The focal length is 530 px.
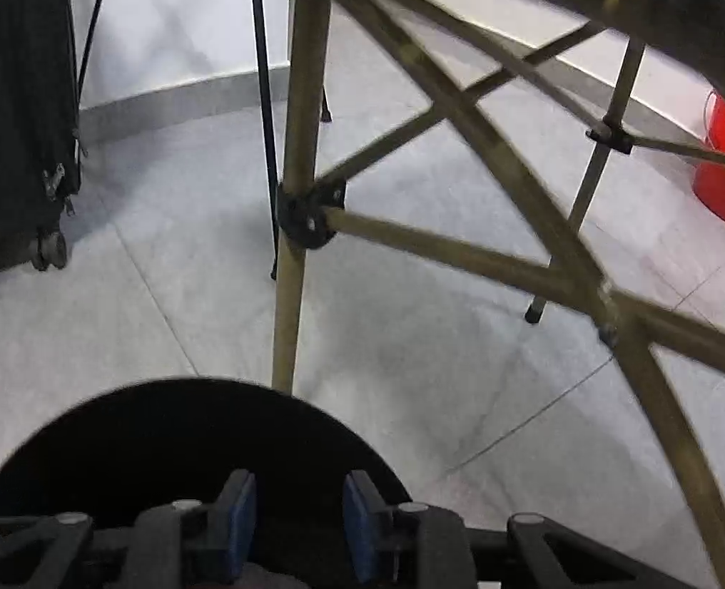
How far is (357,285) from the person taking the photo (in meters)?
0.750

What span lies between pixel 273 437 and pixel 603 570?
8.64 inches

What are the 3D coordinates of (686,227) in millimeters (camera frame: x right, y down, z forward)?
(752, -176, 1060)

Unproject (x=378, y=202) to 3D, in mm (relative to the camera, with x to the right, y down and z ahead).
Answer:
(29, -160, 919)

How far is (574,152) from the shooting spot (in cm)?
123.9

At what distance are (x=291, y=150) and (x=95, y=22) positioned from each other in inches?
30.57

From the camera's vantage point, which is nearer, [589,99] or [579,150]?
[579,150]

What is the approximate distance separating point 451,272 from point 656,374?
0.647 m

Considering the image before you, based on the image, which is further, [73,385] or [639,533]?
[73,385]

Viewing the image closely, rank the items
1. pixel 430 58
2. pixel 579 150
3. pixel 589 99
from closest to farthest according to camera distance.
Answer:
pixel 430 58
pixel 579 150
pixel 589 99

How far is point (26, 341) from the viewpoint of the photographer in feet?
1.957

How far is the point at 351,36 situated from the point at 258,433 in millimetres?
1841

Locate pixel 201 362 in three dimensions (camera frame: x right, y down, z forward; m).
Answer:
(-0.193, 0.080, 0.613)

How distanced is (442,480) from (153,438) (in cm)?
35.8

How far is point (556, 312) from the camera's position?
75.9 centimetres

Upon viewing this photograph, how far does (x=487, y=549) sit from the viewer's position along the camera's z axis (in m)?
0.087

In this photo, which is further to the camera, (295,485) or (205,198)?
(205,198)

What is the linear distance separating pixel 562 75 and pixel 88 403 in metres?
1.857

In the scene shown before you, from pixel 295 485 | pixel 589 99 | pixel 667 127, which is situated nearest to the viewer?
pixel 295 485

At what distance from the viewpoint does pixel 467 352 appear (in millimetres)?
679

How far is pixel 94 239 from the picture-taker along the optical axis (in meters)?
0.766

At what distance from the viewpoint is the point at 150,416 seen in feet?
0.841

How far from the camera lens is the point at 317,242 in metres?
0.322
